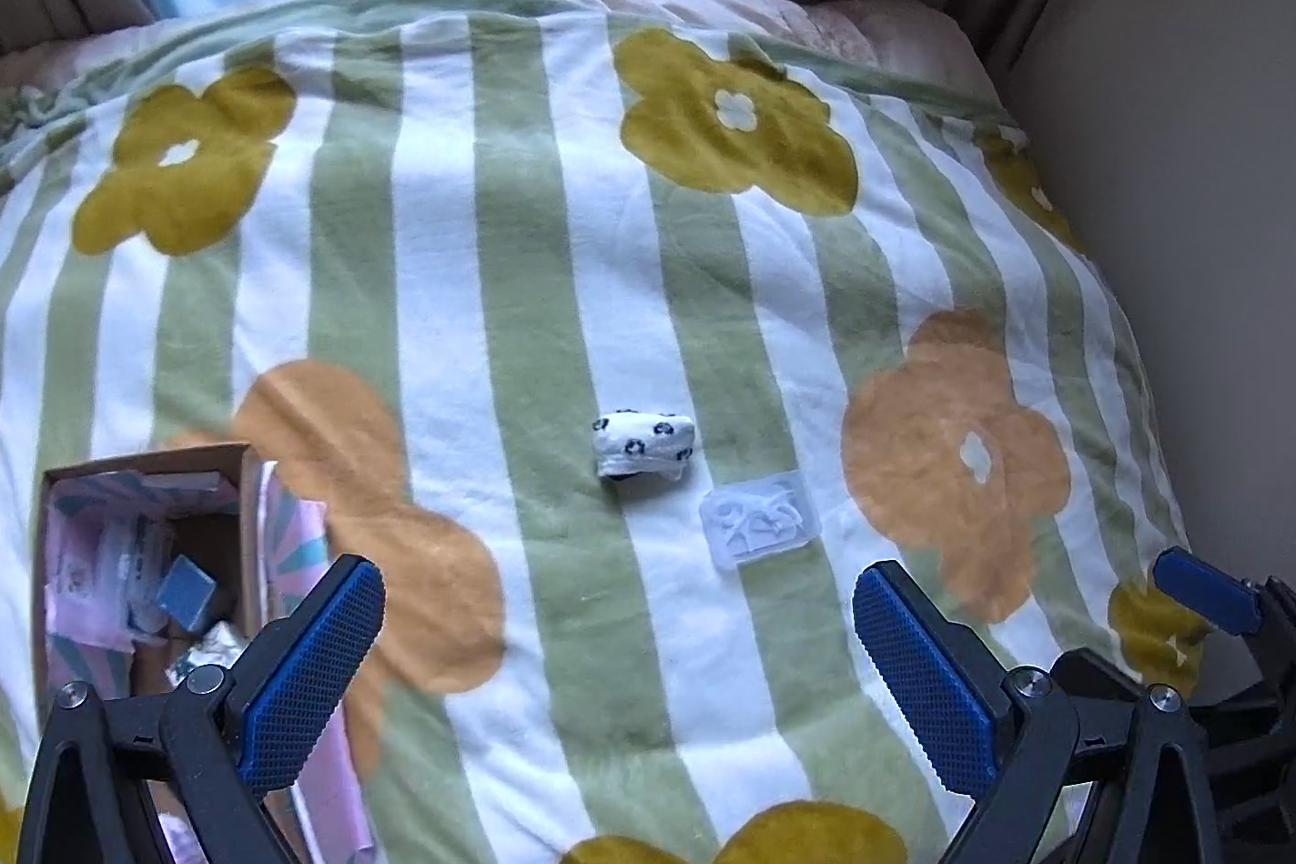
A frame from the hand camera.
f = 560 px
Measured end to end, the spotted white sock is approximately 72 mm.
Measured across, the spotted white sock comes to 41 mm.
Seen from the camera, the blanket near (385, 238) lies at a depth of 409 mm.
